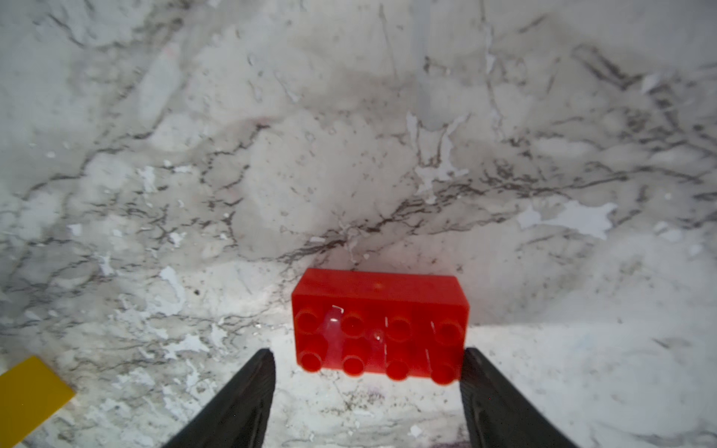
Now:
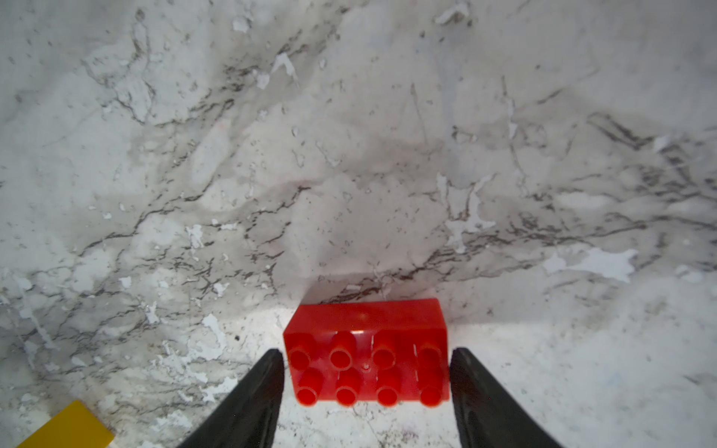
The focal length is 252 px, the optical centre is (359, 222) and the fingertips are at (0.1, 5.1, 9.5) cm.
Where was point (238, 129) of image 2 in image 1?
[188, 55]
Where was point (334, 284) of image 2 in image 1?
[297, 236]
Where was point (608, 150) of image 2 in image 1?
[593, 89]
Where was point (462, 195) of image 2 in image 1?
[434, 138]
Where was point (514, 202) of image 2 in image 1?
[488, 148]
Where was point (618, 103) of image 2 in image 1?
[607, 34]
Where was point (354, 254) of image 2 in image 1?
[318, 202]
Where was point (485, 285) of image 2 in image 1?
[455, 239]
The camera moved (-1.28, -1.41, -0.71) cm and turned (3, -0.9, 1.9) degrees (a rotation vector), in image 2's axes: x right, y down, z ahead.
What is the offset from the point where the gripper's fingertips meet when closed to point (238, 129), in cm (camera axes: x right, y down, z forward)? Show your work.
Match in image 1: (188, 55)
Lens distortion: small
With the camera's turn undone = (188, 55) rotated by (-3, 0.9, -1.9) degrees = (194, 80)
Shift in y = 80 - 129 = -49 px
Pixels from centre = 80 - 222 = -142 px
Depth = (focal length × move down - pixels from centre × move ahead) / shift = (252 × (-1.41) - (-142) × (-0.71)) / (-49) = (-355.32 - 100.82) / (-49) = -456.14 / (-49) = 9.3 cm
Right of the camera ≈ -4.5 cm
Down from the camera ≈ -3.2 cm
From the fingertips = (right, down, depth) - fingertips = (-4.5, -3.2, 9.3) - (0.1, 5.1, 9.5) = (-4.6, -8.3, -0.2) cm
Between the fingers? no
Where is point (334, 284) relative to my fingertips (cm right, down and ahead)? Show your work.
Match in image 1: (297, 236)
Lens distortion: small, but non-square pixels can throw off triangulation
Depth ≈ 11.2 cm
Right of the camera ≈ -1.1 cm
Down from the camera ≈ 2.6 cm
From the fingertips = (right, down, depth) - fingertips = (-1.1, 2.6, 11.2) - (0.1, 5.1, 9.5) = (-1.2, -2.5, 1.7) cm
Between the fingers? no
